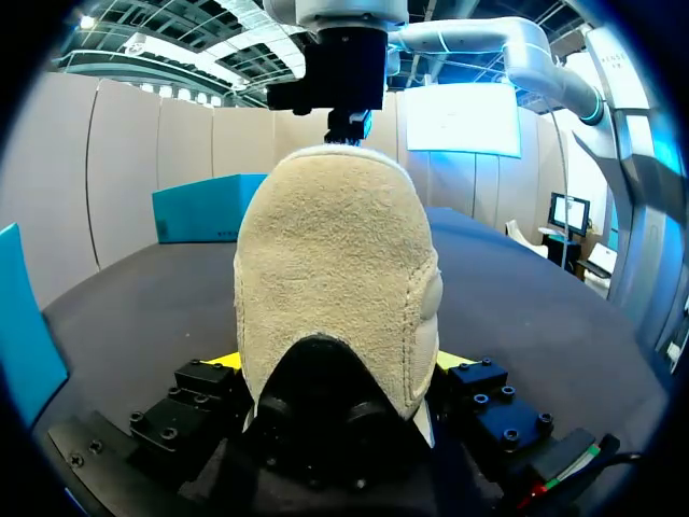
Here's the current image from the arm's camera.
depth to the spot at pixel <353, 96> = 0.15 m
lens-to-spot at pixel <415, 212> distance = 0.07 m
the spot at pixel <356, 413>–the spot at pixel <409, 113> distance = 2.28 m
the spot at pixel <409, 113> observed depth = 1.72 m
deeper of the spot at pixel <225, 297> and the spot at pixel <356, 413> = the spot at pixel <225, 297>
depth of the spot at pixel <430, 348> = 0.07 m
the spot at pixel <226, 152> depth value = 2.15 m
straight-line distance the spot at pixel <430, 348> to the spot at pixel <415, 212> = 0.05 m
